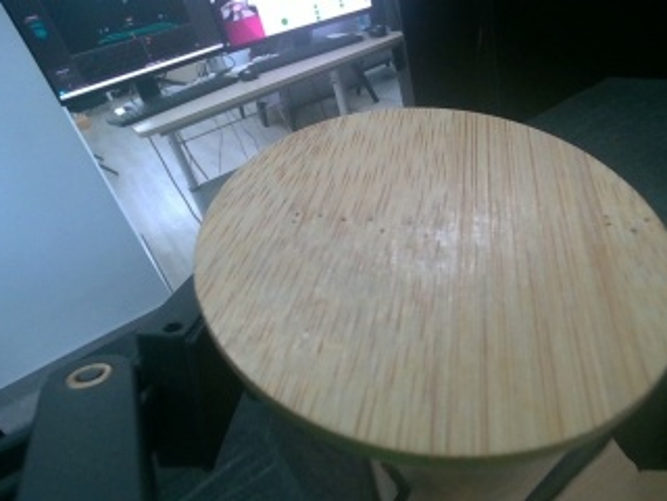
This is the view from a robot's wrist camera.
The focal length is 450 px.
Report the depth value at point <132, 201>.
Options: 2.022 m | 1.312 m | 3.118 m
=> 3.118 m
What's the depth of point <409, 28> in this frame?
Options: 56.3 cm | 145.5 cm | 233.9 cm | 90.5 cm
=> 145.5 cm
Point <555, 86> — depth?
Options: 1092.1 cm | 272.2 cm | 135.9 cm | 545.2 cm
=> 135.9 cm
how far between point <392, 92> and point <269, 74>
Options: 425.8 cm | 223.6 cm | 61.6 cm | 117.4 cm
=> 223.6 cm
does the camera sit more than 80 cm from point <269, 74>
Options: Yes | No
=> Yes
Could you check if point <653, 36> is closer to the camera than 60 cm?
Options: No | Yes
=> No
